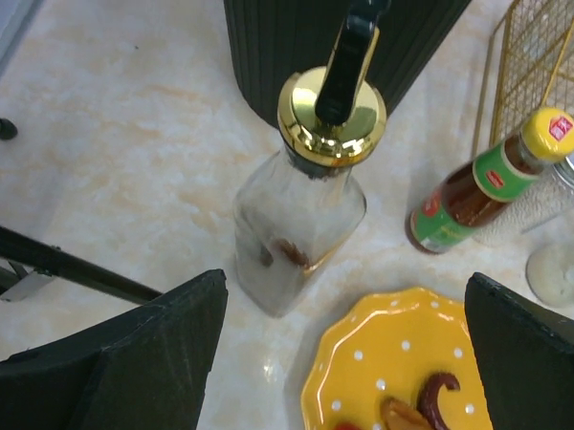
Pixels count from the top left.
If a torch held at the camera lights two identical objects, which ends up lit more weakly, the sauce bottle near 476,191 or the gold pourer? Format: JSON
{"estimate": "the sauce bottle"}
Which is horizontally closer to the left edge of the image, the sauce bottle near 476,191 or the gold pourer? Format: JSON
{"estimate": "the gold pourer"}
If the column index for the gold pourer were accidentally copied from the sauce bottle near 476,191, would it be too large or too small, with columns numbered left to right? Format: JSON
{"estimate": "too large"}
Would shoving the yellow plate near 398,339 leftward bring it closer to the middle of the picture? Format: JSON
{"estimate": "yes"}
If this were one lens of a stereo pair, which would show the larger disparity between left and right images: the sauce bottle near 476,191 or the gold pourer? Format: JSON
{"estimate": "the gold pourer"}
